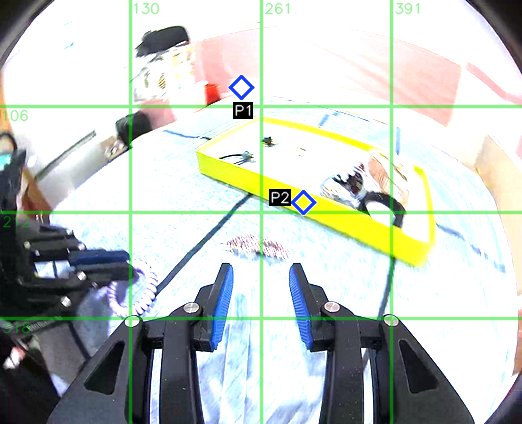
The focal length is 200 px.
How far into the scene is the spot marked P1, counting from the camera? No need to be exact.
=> 1.48m.
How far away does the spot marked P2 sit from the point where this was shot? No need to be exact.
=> 0.18m.
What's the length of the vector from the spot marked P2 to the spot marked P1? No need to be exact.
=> 1.73m.
